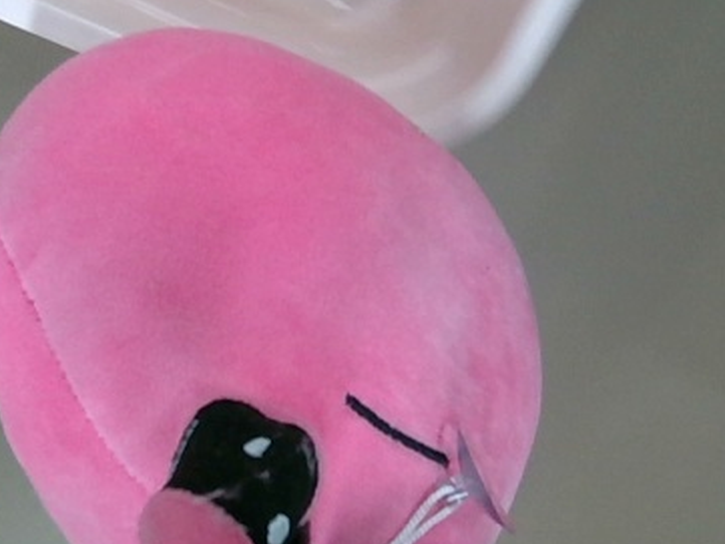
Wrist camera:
The segment joining the toy seen at column 252, row 292 and the surface at column 595, row 484 has a length of 43.8 centimetres.
The distance from the surface at column 501, row 340 to the surface at column 434, row 378 is 2.4 centimetres.
The estimated depth of the surface at column 434, row 378 from the camera is 19.8 centimetres.
The toy seen at column 252, row 292 has a depth from the camera of 18.6 centimetres.
Between the surface at column 583, row 5 and the surface at column 501, row 340, the one that lies farther from the camera is the surface at column 583, row 5.
The camera sees the surface at column 595, row 484 at a depth of 55.6 centimetres.
The distance of the surface at column 595, row 79 from the surface at column 462, row 145 is about 7.7 centimetres.
The camera's distance to the surface at column 462, row 145 is greater than its distance to the surface at column 314, row 199 by 23.8 centimetres.
